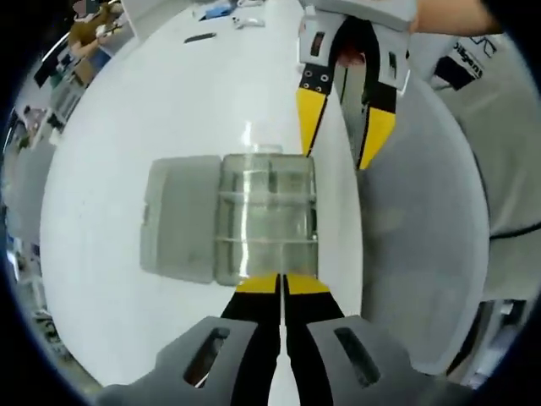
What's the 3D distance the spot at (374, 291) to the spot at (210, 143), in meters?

Around 0.360 m.

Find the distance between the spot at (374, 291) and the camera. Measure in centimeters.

Around 22.3 cm.

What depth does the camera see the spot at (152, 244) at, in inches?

Around 8.1 in.

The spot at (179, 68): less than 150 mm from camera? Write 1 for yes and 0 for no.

0

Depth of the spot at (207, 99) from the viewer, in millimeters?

Around 305 mm.

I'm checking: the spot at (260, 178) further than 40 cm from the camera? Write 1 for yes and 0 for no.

0

